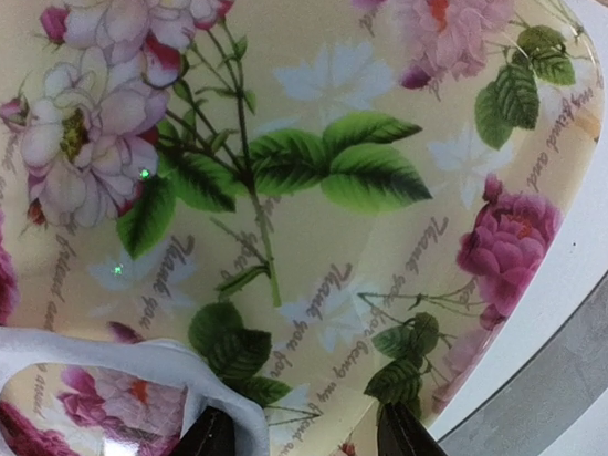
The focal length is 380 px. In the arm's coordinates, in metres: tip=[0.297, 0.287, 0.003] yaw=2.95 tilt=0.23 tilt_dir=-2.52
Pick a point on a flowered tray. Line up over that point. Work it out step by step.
Flowered tray: at (306, 172)
Going straight down, the gripper lands at: (314, 405)
Offset right in the image: about -0.001 m
Offset up in the image: about 0.064 m
Image right, in the arm's axes = (cos(yaw), sin(yaw)) = (cos(2.95), sin(2.95)) = (-0.982, 0.190)
Image up, in the arm's axes = (-sin(yaw), cos(yaw)) = (-0.190, -0.982)
Move = offset right * image right + offset up * image up = -0.001 * (-0.982, 0.190) + 0.064 * (-0.190, -0.982) = (-0.011, -0.063) m
Target = tip + move = (0.297, 0.287) + (-0.011, -0.063) = (0.286, 0.224) m
Distance to move = sqrt((-0.011)^2 + (-0.063)^2) = 0.064 m
Lined up to begin with (within 0.02 m)? 0.064 >= 0.02, so no
